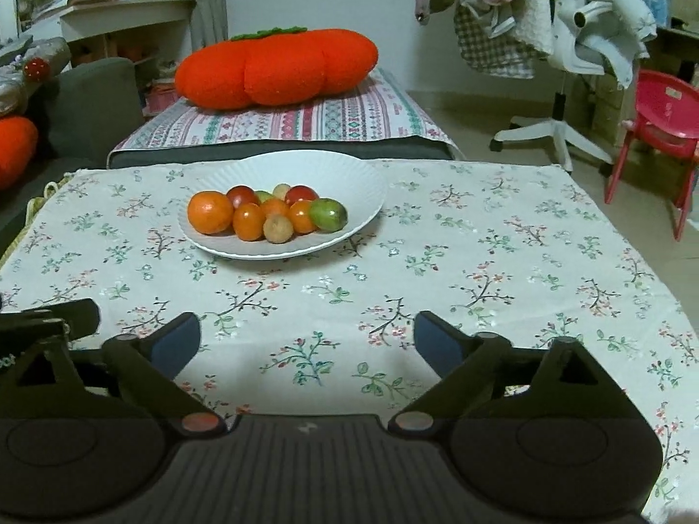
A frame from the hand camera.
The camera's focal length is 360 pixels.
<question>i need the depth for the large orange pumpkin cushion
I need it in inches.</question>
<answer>That's 19 inches.</answer>
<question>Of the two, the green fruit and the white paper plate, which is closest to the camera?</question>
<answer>It looks like the green fruit is nearer.</answer>
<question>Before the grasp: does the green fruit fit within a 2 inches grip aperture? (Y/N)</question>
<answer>Y</answer>
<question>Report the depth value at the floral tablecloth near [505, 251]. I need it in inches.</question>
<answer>That's 13 inches.</answer>
